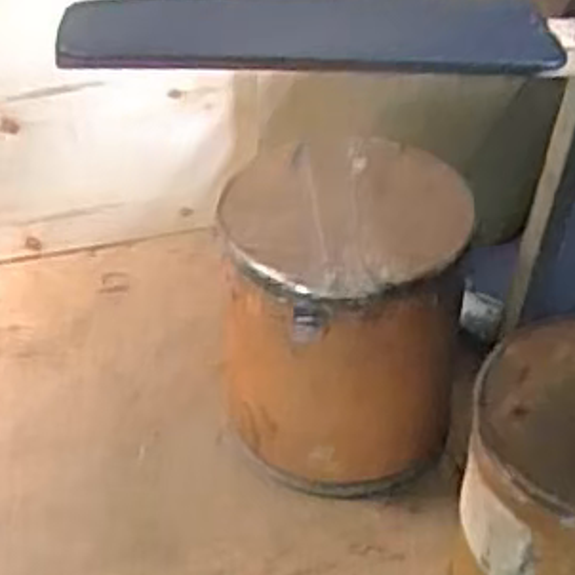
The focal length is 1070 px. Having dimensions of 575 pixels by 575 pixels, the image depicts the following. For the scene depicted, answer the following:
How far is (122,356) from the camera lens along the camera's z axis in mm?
2061

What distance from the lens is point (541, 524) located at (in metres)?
1.341

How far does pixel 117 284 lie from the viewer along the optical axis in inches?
84.69

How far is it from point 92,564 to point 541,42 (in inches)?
43.88

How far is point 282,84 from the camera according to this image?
2.052 m

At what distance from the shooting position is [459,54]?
1076mm

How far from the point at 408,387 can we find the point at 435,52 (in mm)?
809

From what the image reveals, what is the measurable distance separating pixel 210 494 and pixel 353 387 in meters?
0.330

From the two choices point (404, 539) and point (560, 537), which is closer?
point (560, 537)

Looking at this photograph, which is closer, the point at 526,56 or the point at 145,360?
the point at 526,56

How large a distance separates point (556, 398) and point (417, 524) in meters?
0.503

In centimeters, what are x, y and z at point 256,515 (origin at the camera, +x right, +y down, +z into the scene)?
(-5.4, 39.2, 183.0)

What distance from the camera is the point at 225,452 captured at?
74.21 inches

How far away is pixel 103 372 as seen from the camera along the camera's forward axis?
2.050m

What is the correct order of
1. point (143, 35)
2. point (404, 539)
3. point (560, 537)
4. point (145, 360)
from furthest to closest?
point (145, 360) → point (404, 539) → point (560, 537) → point (143, 35)

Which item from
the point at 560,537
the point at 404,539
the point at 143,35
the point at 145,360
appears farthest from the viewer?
the point at 145,360

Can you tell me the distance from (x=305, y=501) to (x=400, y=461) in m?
0.177

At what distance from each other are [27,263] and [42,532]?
2.040ft

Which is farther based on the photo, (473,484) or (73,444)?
(73,444)

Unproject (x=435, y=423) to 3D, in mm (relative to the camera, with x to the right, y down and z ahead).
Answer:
(248, 229, 1802)

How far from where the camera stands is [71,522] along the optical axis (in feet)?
5.985

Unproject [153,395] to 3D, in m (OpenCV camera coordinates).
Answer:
(-0.252, 0.202, 1.997)

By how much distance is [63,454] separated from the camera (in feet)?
6.438
